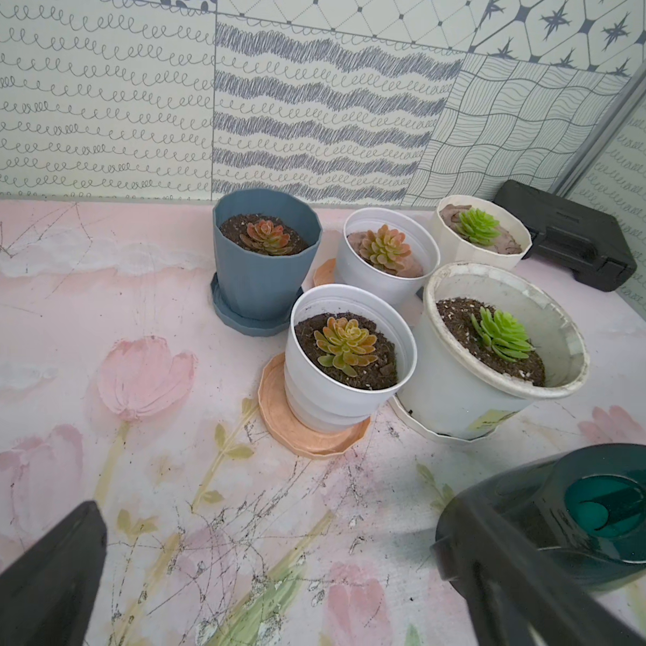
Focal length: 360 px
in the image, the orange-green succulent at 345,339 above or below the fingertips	above
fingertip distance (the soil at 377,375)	290 mm
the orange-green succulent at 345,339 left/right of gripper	right
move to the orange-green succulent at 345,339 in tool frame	right by 65 mm, down by 93 mm and forward by 245 mm
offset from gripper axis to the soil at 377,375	right by 100 mm and down by 129 mm
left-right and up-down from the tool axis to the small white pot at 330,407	right by 48 mm and down by 137 mm
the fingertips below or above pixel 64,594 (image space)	above
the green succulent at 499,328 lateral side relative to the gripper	right
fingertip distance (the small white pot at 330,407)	250 mm
